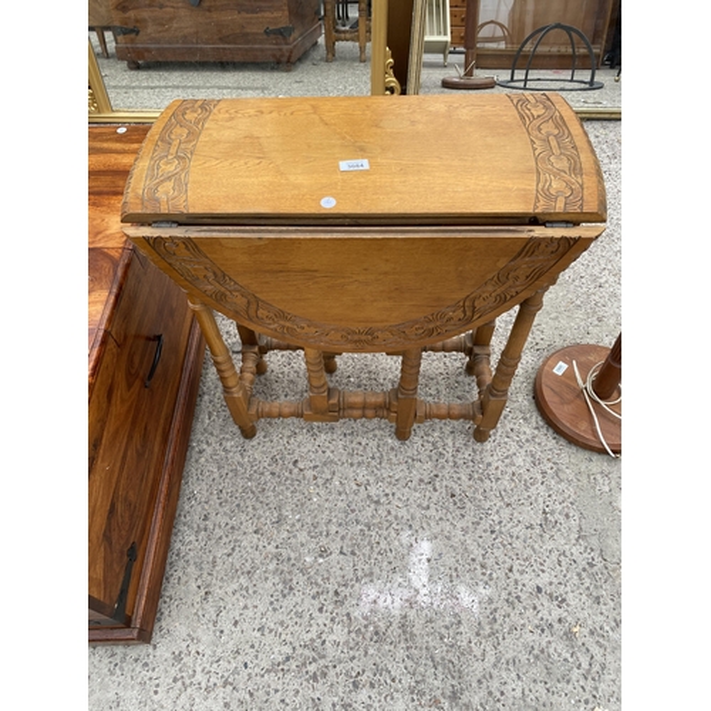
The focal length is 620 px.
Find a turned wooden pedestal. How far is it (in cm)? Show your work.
Position in the image: (573, 400)
Edges: (572, 346), (593, 451)
Apparent span = √((593 - 572)² + (451 - 346)²) = 107 px
Actual span ≈ 23.4 cm
Depth = focal length · actual span / apparent span = 620 · 23.4 / 107 = 135.6 cm
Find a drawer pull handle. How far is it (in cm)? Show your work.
Position in the image: (155, 359)
Edges: (147, 387), (161, 333)
Apparent span = √((161 - 147)² + (387 - 333)²) = 56 px
Actual span ≈ 10.8 cm
Depth = focal length · actual span / apparent span = 620 · 10.8 / 56 = 119.6 cm
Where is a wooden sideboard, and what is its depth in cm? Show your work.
Position in the image: (131, 407)
Edges: (131, 125), (135, 642)
Apparent span = √((135 - 131)² + (642 - 125)²) = 517 px
Actual span ≈ 91.2 cm
Depth = focal length · actual span / apparent span = 620 · 91.2 / 517 = 109.4 cm
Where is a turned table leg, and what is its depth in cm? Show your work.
Position in the image: (506, 367)
Edges: (478, 441), (542, 289)
Apparent span = √((542 - 478)² + (441 - 289)²) = 165 px
Actual span ≈ 31.1 cm
Depth = focal length · actual span / apparent span = 620 · 31.1 / 165 = 116.9 cm
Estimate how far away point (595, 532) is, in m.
1.214
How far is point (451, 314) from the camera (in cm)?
100.2
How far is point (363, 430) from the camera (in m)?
1.379
